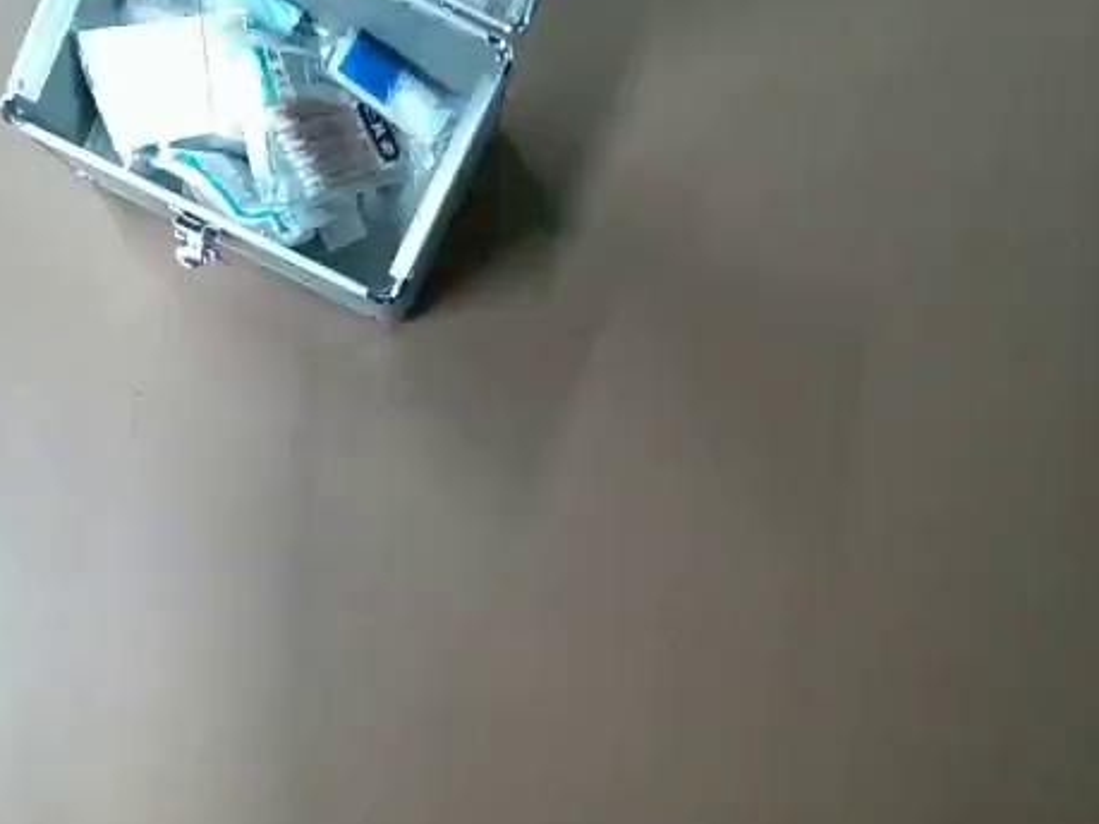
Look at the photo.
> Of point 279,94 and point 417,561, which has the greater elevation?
point 279,94
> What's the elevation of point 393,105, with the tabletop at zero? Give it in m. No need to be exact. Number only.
0.04
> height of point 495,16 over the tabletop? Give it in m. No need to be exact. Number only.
0.13
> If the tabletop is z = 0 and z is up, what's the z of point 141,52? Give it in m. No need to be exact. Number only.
0.09
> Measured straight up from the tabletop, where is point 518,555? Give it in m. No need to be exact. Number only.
0.00
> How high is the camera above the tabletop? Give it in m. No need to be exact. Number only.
0.65
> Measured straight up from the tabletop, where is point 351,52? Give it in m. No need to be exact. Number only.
0.05
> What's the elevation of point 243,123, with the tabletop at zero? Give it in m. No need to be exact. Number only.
0.06
